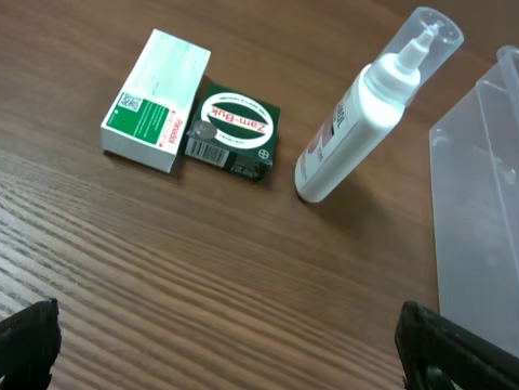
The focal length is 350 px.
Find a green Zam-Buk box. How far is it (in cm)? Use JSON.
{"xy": [233, 130], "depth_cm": 25.7}
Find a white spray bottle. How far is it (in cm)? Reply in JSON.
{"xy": [370, 109], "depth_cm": 20.0}
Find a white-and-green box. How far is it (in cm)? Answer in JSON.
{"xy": [146, 119], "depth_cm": 23.6}
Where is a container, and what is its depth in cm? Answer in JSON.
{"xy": [504, 134], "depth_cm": 25.8}
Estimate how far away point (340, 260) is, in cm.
25.6
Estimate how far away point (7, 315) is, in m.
0.177
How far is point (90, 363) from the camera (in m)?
0.177
